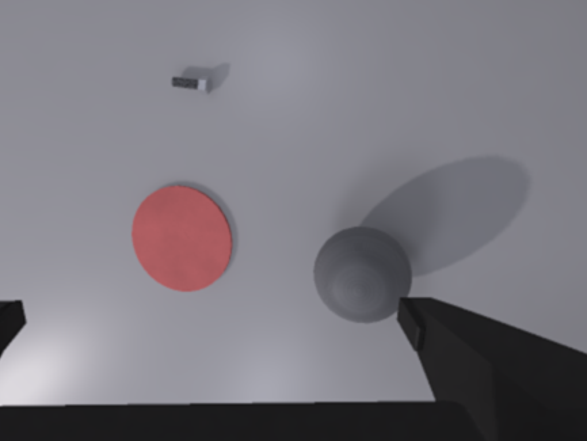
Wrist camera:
Camera-to-bolt at (194, 84) range (millimeters)? Answer: Around 334 mm
Estimate depth: the spot at (340, 173). I need it in millimeters. Answer: Around 336 mm
Judging from the image, how far is the ball at (362, 274) from the bolt at (194, 84) (millimeters)? Answer: Around 191 mm
Range to the coaster at (182, 238) (millimeters)? Answer: Around 370 mm
What's the length of the vector from the spot at (358, 289) to the coaster at (182, 238) (millimeters)? Answer: Around 164 mm
In terms of distance from the camera, does the spot at (180, 72) exceed the ball at (362, 274)? Answer: Yes
What's the z-distance of the spot at (328, 109) from the camera (millimeters)? Answer: Around 328 mm
